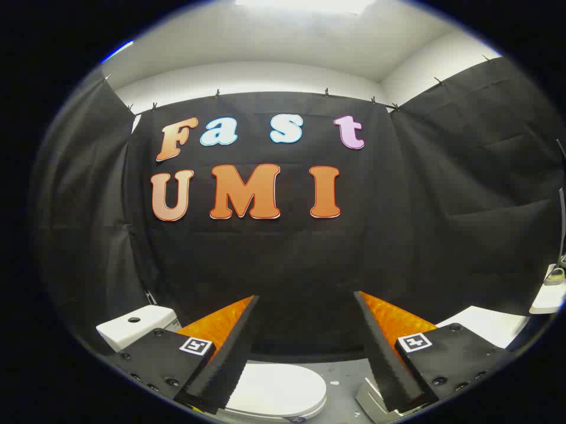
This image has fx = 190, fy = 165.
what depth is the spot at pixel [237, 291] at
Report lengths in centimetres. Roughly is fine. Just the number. 101
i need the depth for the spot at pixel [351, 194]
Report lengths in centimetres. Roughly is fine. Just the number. 111
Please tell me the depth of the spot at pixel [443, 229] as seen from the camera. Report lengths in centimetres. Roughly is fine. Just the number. 86
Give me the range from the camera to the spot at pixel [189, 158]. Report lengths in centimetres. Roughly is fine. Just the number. 112
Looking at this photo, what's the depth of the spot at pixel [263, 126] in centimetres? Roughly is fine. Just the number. 119
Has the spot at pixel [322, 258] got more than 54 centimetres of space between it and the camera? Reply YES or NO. YES
